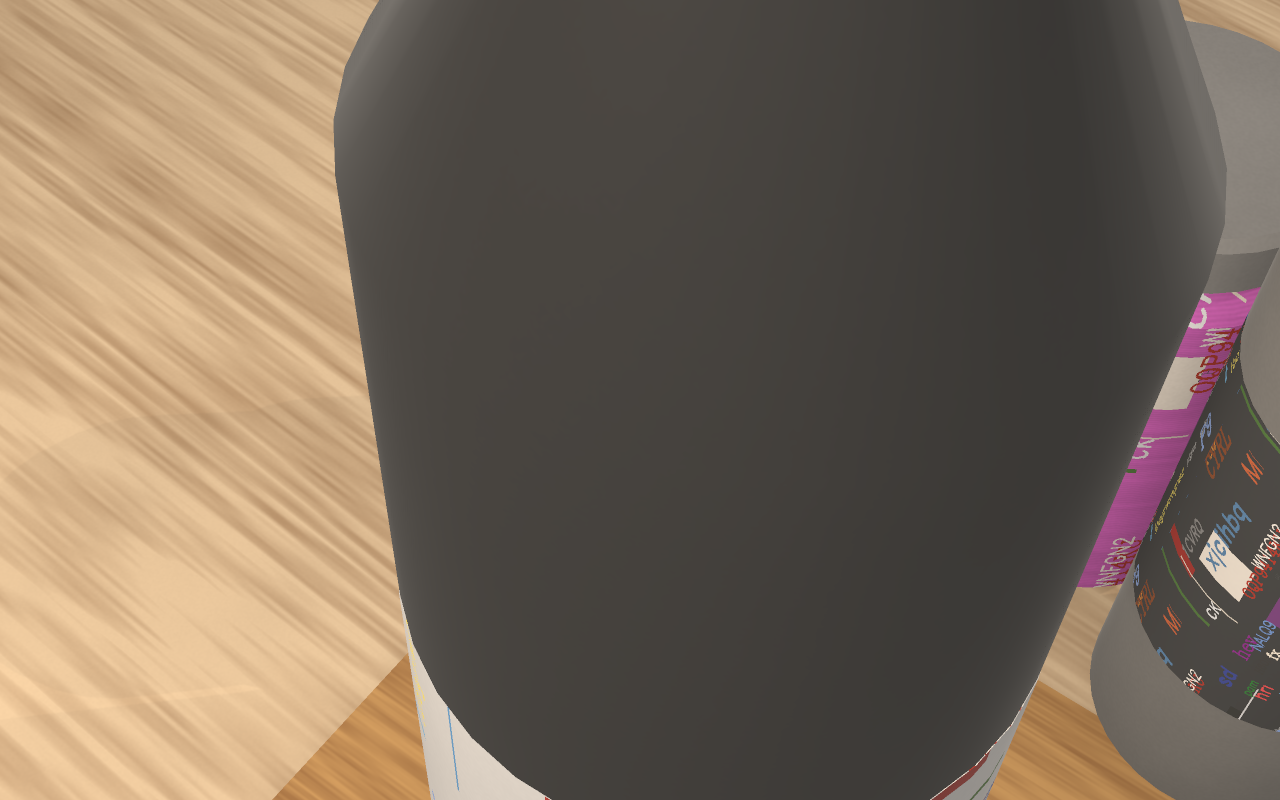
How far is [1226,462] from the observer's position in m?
0.32

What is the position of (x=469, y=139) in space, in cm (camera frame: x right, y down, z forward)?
(-1.4, -2.2, 15.1)

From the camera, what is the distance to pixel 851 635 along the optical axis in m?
0.17

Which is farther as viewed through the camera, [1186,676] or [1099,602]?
[1099,602]

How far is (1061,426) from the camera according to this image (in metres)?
0.15

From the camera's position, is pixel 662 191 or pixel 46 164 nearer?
pixel 662 191

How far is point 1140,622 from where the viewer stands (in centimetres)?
36.6

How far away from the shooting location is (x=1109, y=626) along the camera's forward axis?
39.0 centimetres

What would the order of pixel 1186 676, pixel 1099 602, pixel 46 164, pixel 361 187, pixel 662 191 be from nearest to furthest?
pixel 662 191, pixel 361 187, pixel 1186 676, pixel 1099 602, pixel 46 164

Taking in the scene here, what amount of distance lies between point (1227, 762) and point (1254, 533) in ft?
0.23

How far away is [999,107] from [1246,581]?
210 mm

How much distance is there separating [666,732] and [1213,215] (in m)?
0.08

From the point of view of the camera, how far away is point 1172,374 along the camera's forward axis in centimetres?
34.9

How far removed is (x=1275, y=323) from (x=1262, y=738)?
0.335 feet

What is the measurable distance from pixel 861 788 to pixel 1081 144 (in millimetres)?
88

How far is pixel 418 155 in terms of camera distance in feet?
0.51

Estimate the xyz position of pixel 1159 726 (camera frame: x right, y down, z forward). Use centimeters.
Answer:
(10.9, 6.8, 37.3)

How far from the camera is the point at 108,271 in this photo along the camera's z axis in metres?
0.47

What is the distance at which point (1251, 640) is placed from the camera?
0.33 meters

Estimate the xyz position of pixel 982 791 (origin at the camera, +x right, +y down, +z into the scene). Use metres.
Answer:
(0.046, 0.052, 0.238)

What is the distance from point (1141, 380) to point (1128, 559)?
0.25 m

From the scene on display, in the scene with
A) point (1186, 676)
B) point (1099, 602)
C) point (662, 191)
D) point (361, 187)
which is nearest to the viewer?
point (662, 191)
